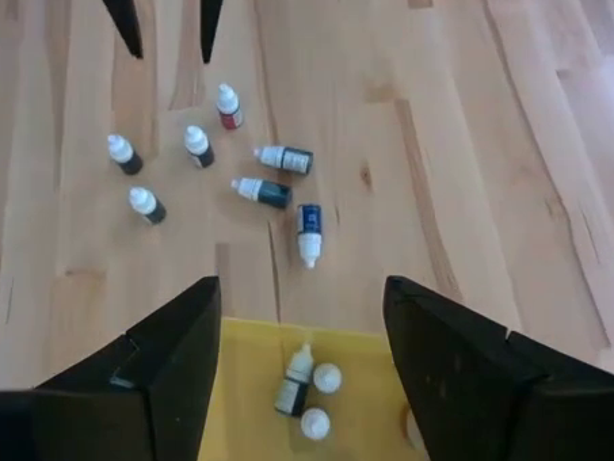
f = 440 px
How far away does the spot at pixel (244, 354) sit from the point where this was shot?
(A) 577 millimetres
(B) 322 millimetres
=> B
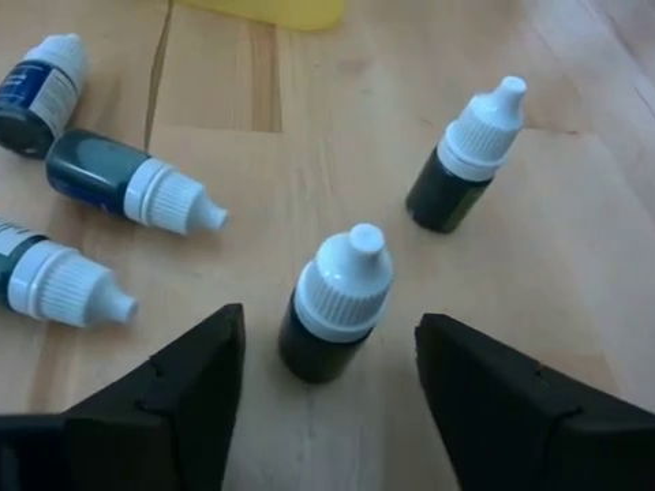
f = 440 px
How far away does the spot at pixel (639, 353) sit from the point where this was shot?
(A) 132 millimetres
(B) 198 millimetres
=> A
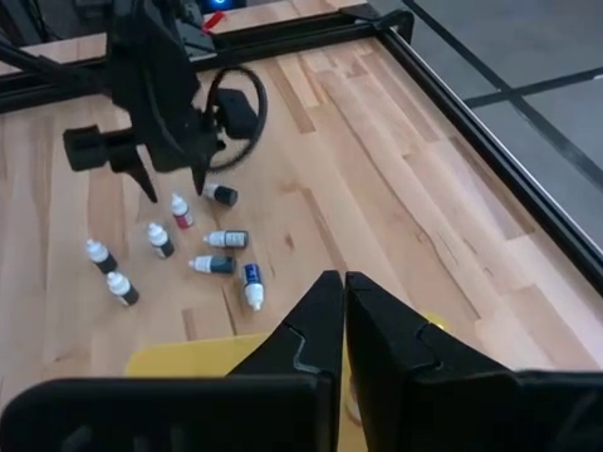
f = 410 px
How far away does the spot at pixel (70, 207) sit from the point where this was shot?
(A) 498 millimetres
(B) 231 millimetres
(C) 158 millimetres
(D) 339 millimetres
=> A
